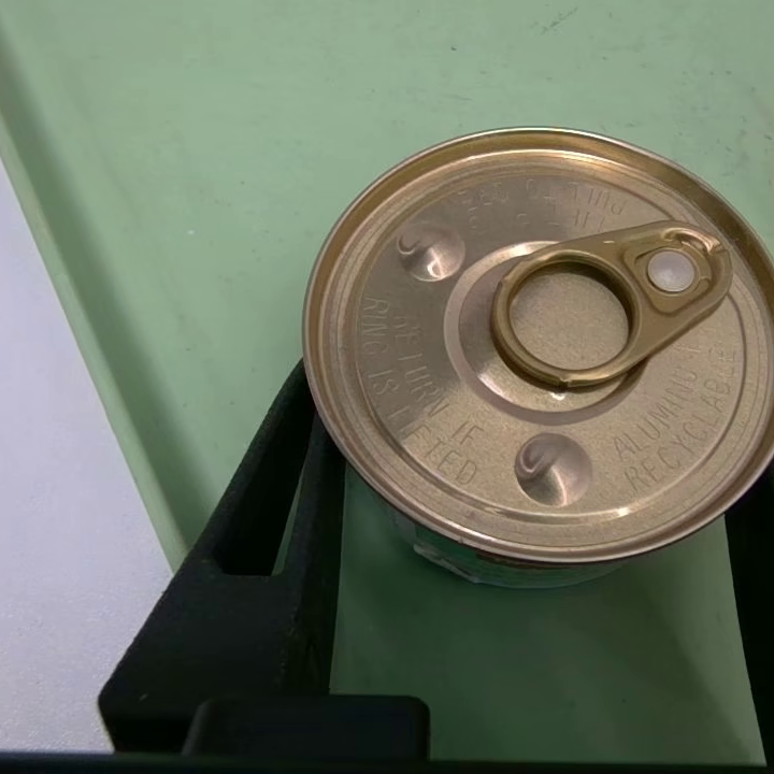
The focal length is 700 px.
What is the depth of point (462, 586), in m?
0.118
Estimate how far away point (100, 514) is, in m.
0.118
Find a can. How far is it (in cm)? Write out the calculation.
Position in the image: (549, 344)
Edge pixels: (337, 442), (765, 248)
Span in pixels = sqrt((765 - 337)^2 + (442 - 248)^2) = 470 px
Real span ≈ 6.7 cm
Distance from the camera = focal length * real span / span in pixels = 700 * 6.7 / 470 = 10.0 cm
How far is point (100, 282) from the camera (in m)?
0.132
